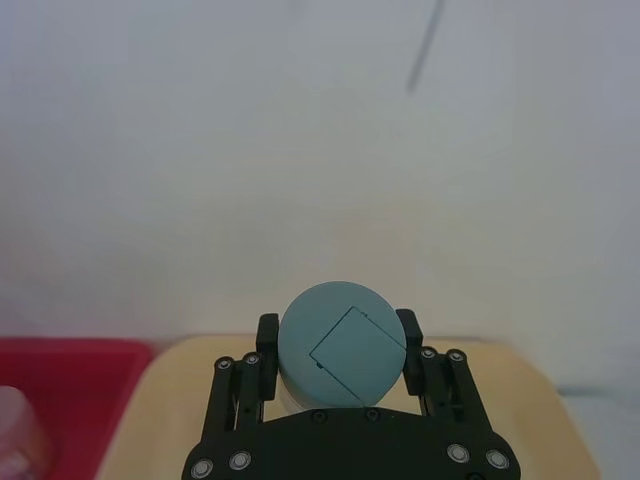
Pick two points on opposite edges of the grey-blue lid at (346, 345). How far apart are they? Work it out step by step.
Real size ≈ 4.8 cm
Edge pixels: (278, 345), (406, 345)
Apparent size = 406 − 278 = 128 px
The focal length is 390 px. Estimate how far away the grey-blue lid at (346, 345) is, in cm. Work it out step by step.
Distance = focal length × real size ÷ apparent size = 390 × 4.8 ÷ 128 = 14.6 cm
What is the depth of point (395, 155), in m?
0.270
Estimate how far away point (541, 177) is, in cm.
27.6
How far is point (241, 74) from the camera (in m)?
0.238
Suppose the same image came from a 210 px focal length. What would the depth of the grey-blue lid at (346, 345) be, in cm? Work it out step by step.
Distance = focal length × real size ÷ apparent size = 210 × 4.8 ÷ 128 = 7.9 cm
